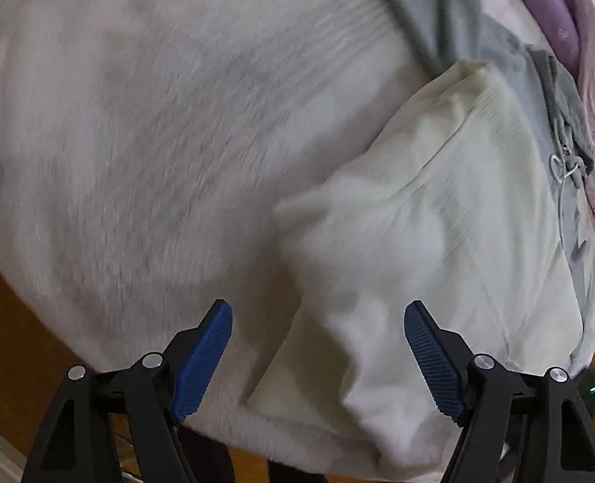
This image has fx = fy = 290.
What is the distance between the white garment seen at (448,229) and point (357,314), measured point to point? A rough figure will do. 79 mm
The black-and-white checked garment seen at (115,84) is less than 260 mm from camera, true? I can't find the black-and-white checked garment in this picture.
